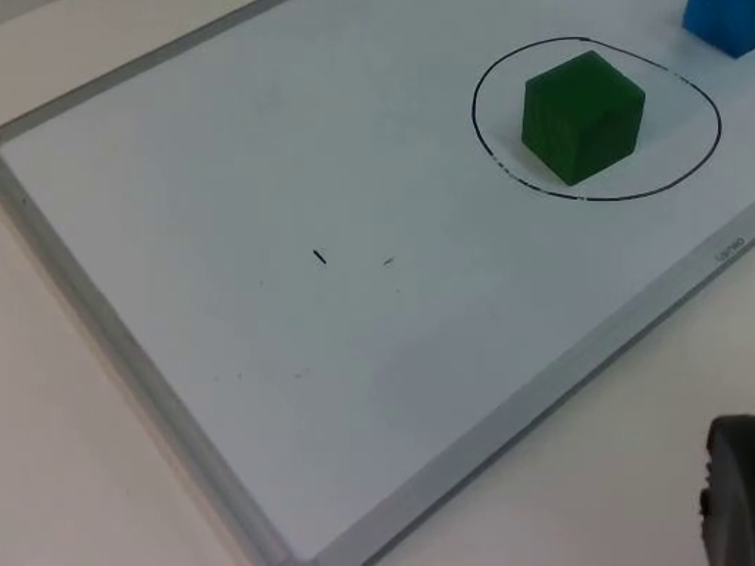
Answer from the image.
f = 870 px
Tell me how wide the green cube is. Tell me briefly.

Just about 0.075 metres.

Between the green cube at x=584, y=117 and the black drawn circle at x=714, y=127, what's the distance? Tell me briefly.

approx 0.110 metres

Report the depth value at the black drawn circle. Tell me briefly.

Looks like 0.551 metres.

